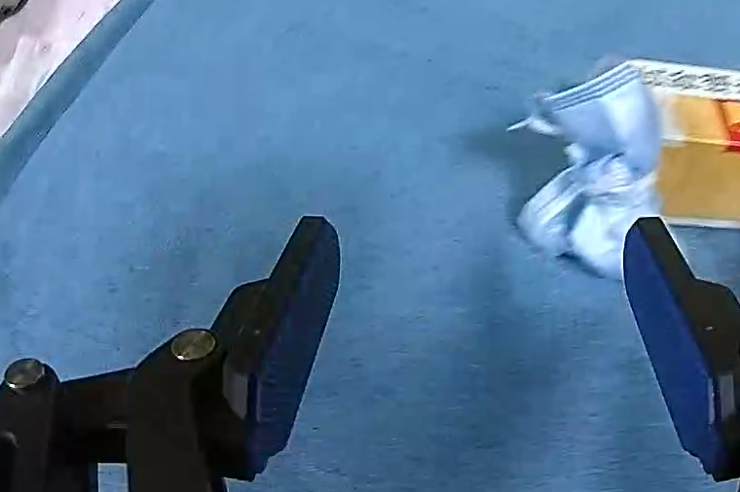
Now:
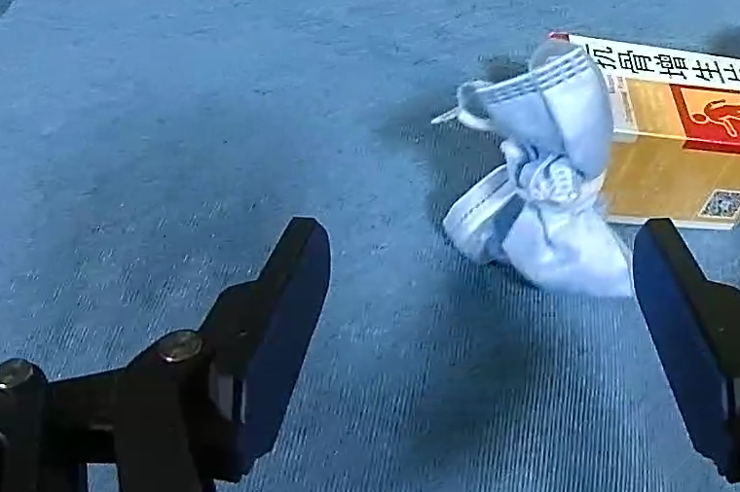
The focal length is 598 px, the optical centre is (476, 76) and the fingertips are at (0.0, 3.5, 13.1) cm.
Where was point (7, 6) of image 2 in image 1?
[116, 43]
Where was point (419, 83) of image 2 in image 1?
[496, 107]
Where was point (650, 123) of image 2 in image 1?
[696, 131]
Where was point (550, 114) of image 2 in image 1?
[606, 117]
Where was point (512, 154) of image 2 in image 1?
[577, 156]
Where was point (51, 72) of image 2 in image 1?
[158, 100]
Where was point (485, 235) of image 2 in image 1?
[555, 229]
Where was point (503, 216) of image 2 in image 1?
[570, 211]
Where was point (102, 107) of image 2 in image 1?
[206, 128]
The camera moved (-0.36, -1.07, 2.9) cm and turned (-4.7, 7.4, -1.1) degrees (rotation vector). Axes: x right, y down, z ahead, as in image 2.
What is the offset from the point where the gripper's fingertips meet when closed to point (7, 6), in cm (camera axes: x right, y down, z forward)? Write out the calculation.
Same point in image 1: (116, 43)
Lens distortion: too large to triangulate
Depth by eye ≈ 22.1 cm
Right of the camera ≈ -22.6 cm
Down from the camera ≈ -3.4 cm
From the fingertips = (right, down, depth) − fingertips = (-22.6, -3.4, 22.1) − (0.0, 3.5, 13.1) = (-22.6, -6.9, 9.0) cm
Between the fingers? no
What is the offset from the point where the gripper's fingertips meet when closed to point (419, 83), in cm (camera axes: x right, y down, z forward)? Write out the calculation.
Same point in image 1: (496, 107)
Lens distortion: small
Corrected for the turn = (496, 107) rotated by (4.7, -7.4, 1.1) degrees = (418, 58)
Disparity in y = 58 − 83 = -25 px
Pixels from centre = 58 − 76 = -18 px
Depth = (focal length × move down − pixels from centre × move ahead) / disparity = (598 × (-1.07) − (-18) × 2.9) / (-25) = (-639.86 − (-52.2)) / (-25) = -587.66 / (-25) = 23.5 cm
Right of the camera = (x − centre x) × depth / focal length = (419 − 476) × 23.5 / 598 = -2.2 cm
Down from the camera = (y − centre y) × depth / focal length = (83 − 76) × 23.5 / 598 = 0.3 cm
From the fingertips = (right, down, depth) − fingertips = (-2.2, 0.3, 23.5) − (0.0, 3.5, 13.1) = (-2.2, -3.2, 10.4) cm
Between the fingers? no
